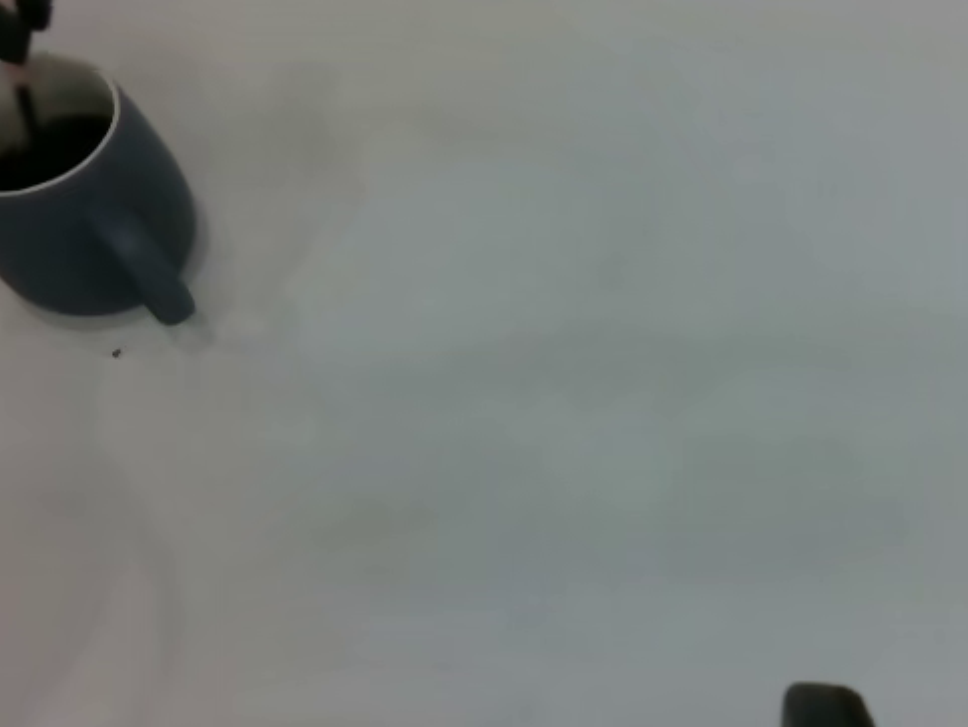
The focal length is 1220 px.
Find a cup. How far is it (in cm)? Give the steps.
Location: (75, 223)
Edges: (90, 65), (90, 314)
Apparent span = 314 - 65 = 249 px
True span ≈ 10.8 cm
Depth = focal length * true span / apparent span = 1220 * 10.8 / 249 = 52.9 cm
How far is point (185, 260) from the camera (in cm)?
57.5
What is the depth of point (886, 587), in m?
0.501
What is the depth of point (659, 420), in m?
0.537
